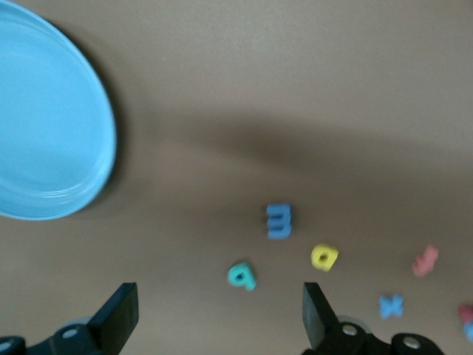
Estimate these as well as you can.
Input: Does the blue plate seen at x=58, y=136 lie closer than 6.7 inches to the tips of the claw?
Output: Nope
